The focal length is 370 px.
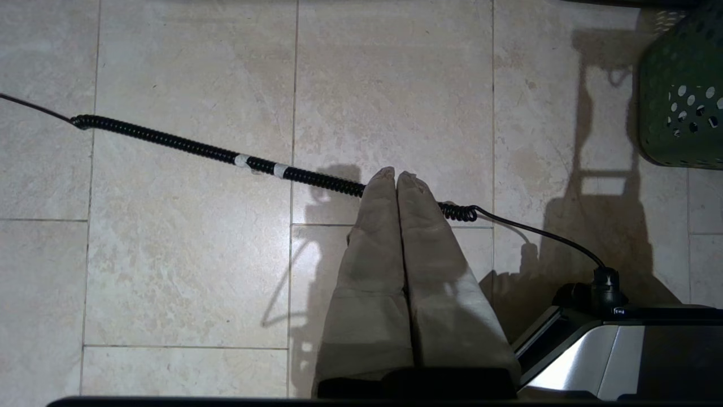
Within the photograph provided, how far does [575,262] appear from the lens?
0.606 metres

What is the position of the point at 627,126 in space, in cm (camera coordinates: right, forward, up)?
(44.2, 61.6, 13.2)

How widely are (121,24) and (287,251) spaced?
465mm

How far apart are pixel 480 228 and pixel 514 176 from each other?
10.1 centimetres

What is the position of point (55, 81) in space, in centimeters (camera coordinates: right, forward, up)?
(-50.3, 60.8, 20.4)

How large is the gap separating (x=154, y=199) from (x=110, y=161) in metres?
0.096

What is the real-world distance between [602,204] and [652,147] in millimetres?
112

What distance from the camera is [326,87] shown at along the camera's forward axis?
61.7 centimetres

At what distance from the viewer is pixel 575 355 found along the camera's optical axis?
14.17 inches

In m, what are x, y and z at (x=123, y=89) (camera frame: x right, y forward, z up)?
(-0.391, 0.608, 0.192)

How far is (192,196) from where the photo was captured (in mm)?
605

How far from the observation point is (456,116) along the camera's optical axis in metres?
0.616

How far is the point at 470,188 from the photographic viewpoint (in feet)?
2.005

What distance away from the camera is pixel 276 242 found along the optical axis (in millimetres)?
606

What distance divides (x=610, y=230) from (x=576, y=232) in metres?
0.058

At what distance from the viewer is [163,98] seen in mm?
609

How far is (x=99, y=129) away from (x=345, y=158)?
1.331 ft

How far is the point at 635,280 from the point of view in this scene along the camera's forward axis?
0.604 meters
